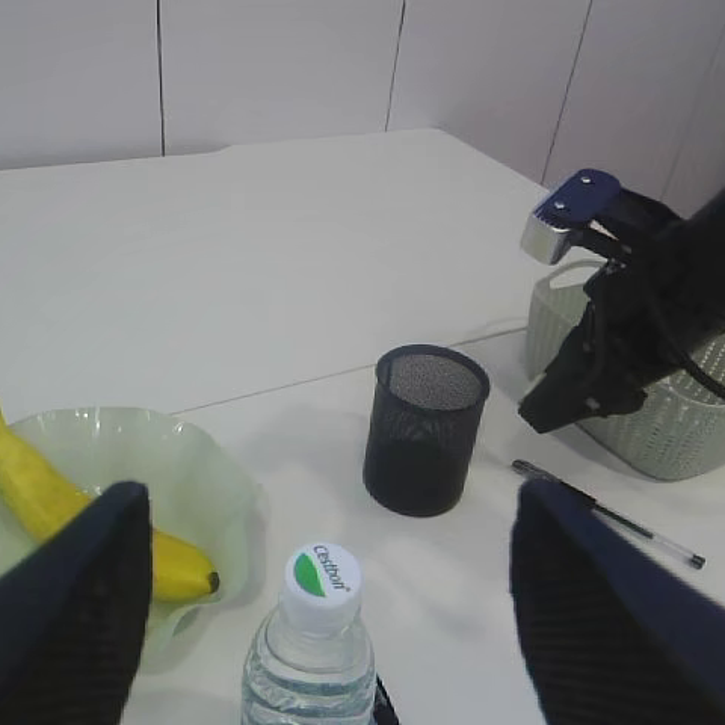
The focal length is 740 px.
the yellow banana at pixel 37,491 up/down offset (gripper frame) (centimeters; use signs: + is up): -20.1
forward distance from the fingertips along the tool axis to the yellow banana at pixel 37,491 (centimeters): 32.3
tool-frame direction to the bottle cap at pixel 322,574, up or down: down
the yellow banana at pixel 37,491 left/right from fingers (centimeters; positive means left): 19.1
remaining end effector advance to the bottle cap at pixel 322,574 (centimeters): 13.8
